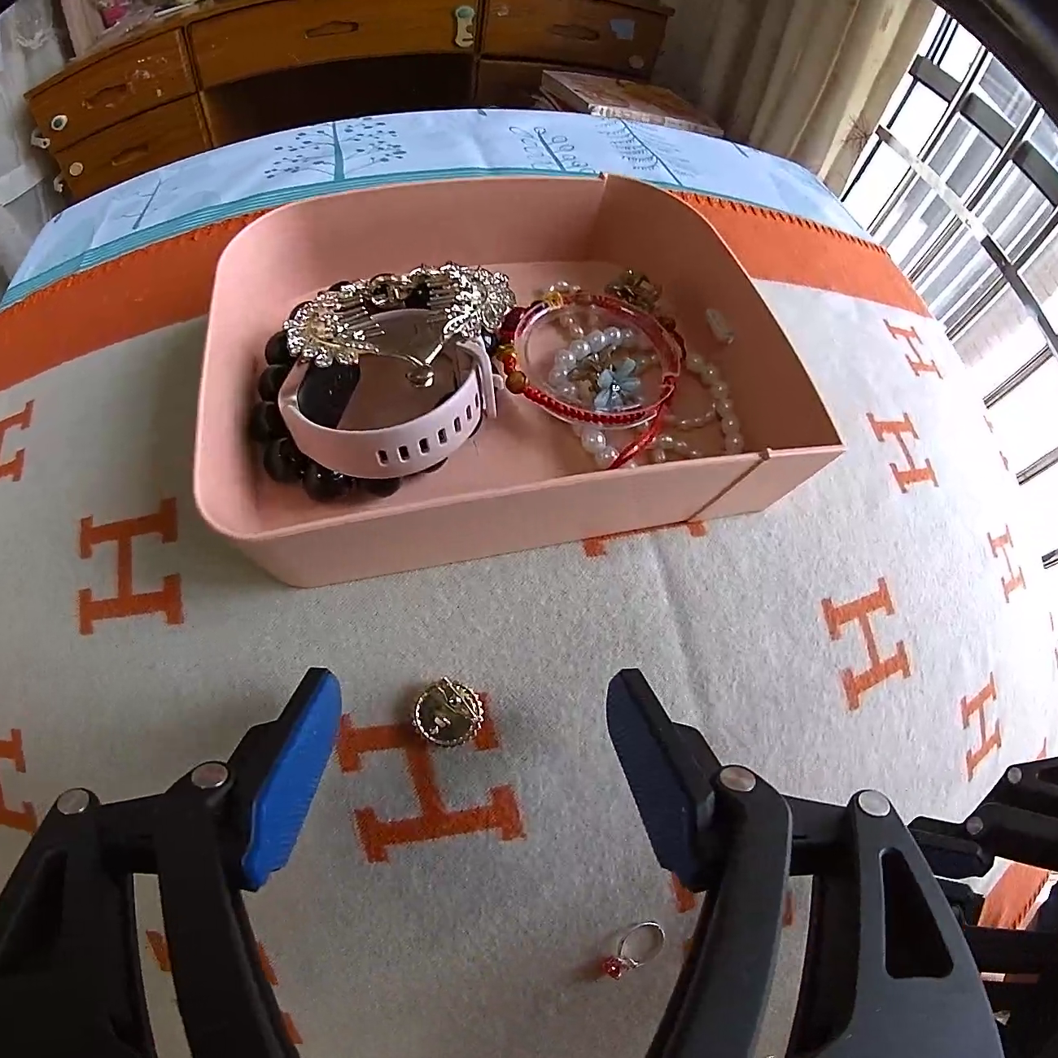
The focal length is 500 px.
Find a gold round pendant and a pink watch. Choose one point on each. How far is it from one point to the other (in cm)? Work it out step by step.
Gold round pendant: at (448, 713), depth ≈ 13.1 cm
Pink watch: at (388, 424), depth ≈ 12.1 cm
Difference across the image ≈ 7.7 cm
Depth difference = 13.1 − 12.1 = 1.0 cm
Distance = √(difference across the image² + depth difference²) = √(7.7² + 1.0²) = 7.8 cm
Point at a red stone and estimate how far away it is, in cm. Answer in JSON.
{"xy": [613, 968], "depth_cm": 11.0}
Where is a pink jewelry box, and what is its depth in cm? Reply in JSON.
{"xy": [633, 496], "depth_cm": 12.5}
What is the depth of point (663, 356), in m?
0.16
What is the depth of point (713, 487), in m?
0.13
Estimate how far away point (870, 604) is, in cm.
15.3
